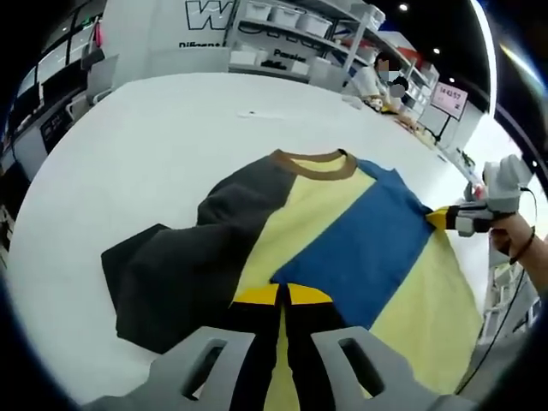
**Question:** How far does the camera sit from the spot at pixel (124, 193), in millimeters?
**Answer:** 138 mm

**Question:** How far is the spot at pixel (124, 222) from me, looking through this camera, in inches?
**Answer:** 4.7 in

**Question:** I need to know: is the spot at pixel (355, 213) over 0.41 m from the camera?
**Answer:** no

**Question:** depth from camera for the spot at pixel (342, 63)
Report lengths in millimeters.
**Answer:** 2158 mm

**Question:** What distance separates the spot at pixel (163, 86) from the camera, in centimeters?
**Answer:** 40.6 cm

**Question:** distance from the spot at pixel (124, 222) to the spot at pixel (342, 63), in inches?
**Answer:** 130.1 in

